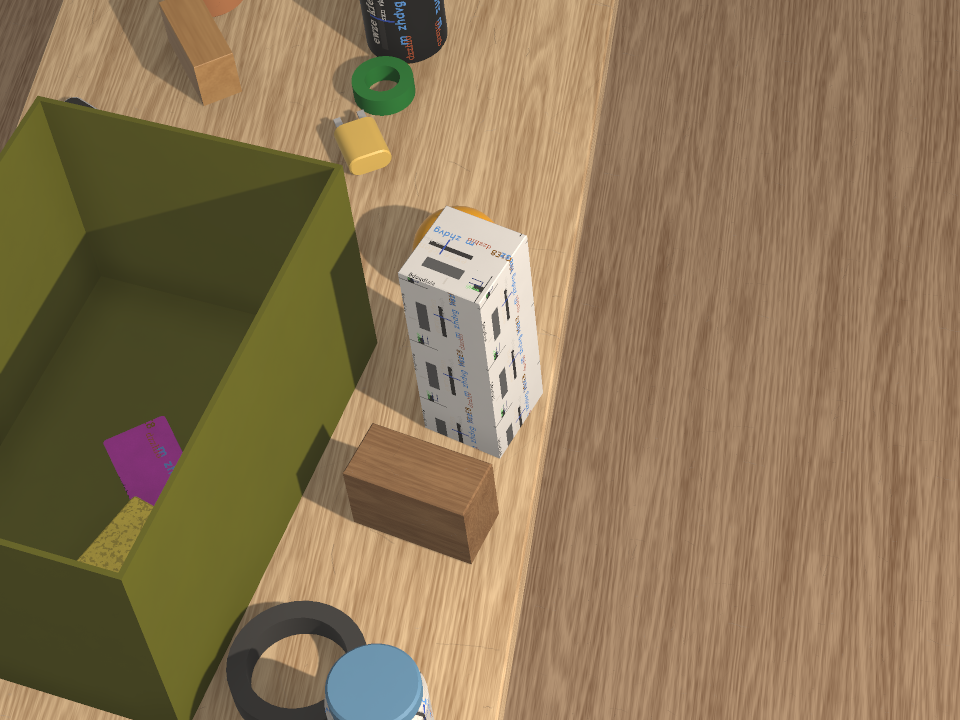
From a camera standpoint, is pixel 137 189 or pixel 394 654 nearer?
pixel 394 654

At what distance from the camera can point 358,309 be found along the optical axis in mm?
1772

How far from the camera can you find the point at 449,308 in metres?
1.624

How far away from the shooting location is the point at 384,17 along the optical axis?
1.977 meters

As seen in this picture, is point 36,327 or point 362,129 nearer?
point 36,327

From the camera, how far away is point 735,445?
2.596 metres

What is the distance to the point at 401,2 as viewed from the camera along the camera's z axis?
1959 mm

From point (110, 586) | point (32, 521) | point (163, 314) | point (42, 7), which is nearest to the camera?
point (110, 586)

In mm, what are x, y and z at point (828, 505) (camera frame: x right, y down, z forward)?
(399, 166, 2536)

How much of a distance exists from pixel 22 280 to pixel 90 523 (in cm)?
20.2

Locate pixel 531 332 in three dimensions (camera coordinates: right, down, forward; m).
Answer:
(0.040, -0.021, 1.716)

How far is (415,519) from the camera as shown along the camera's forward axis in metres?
1.682

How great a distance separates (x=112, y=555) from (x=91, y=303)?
11.02 inches

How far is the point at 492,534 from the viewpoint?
5.625ft

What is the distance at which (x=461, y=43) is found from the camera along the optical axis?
2.039 m

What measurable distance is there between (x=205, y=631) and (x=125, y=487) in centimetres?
19.2

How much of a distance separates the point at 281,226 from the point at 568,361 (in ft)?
3.237
